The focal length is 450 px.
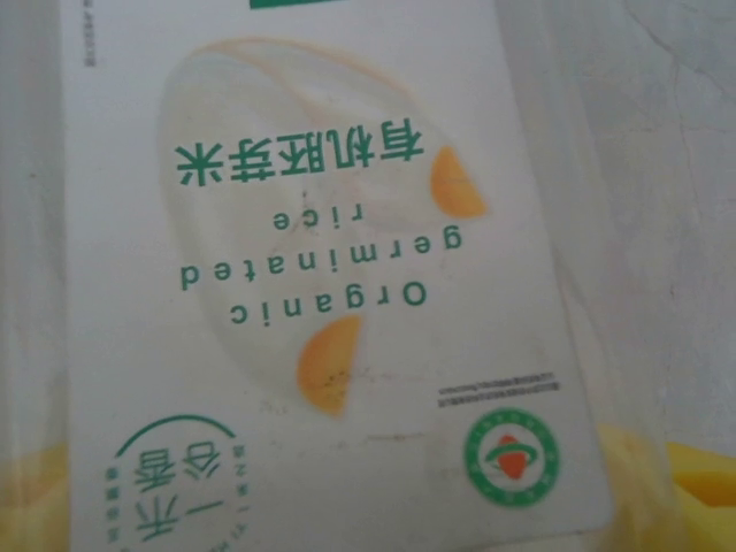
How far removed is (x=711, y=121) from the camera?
12.8 cm

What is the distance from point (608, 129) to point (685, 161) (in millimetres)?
23

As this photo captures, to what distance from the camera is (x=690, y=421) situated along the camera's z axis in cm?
10.9

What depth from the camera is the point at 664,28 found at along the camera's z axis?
134 mm

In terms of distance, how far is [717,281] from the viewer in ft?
0.385

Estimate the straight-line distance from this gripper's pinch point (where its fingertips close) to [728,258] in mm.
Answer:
108

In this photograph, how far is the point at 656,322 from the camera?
0.114 metres

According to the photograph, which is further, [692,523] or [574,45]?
[574,45]

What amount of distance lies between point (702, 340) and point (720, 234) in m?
0.030

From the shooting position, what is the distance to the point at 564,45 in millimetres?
130

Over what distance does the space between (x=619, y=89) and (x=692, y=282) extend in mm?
58

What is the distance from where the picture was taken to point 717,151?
0.126 metres

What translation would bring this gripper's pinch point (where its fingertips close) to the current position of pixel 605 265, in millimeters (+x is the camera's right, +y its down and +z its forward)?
(63, -38, 24)

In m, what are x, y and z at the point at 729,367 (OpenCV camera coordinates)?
(0.093, 0.023, 0.113)

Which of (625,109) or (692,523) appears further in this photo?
(625,109)

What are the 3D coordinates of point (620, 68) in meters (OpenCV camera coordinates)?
(0.075, -0.061, 0.130)

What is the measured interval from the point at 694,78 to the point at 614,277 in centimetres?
6.8

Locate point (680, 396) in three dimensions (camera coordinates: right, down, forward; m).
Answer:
(0.079, 0.029, 0.110)

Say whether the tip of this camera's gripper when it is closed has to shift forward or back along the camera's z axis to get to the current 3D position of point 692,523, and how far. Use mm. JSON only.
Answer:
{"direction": "back", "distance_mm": 37}

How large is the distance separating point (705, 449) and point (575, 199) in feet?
0.225

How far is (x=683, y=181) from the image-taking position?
0.123 metres

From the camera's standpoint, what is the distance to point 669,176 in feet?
0.404
